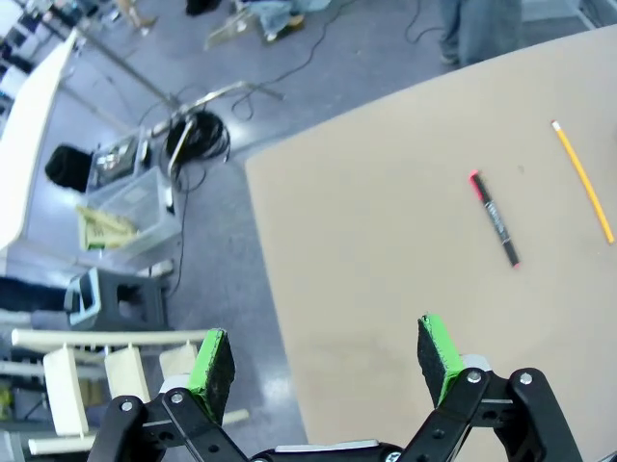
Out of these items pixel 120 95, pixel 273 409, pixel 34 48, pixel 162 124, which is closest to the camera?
pixel 273 409

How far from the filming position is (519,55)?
0.430 meters

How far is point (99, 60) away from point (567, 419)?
438.0 centimetres

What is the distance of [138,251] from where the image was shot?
1823mm

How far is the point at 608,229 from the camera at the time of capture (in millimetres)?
323

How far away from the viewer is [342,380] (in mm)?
410

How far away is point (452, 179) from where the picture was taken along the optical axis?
0.426m

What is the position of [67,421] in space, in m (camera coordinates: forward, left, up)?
(0.863, 0.813, -0.632)

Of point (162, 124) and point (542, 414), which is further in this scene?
point (162, 124)

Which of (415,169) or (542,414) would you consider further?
(415,169)

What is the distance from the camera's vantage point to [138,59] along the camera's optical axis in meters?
2.623

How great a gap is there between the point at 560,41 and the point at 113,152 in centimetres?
237.3

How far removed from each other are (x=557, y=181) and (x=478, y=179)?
0.373ft

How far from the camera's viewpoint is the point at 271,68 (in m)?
1.875

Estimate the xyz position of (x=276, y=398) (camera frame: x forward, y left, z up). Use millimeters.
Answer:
(1290, 125, -655)

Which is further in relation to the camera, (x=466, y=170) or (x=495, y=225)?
(x=466, y=170)

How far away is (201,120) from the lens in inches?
76.02

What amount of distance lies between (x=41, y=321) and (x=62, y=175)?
119.1cm

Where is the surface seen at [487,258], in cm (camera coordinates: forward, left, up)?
(38.4, -21.7, -2.8)

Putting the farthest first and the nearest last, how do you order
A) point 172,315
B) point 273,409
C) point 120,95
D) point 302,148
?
point 120,95
point 172,315
point 273,409
point 302,148

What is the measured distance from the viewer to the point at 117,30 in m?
3.153

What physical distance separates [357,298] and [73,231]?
2.541m

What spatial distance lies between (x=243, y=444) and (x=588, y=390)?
4.411 ft
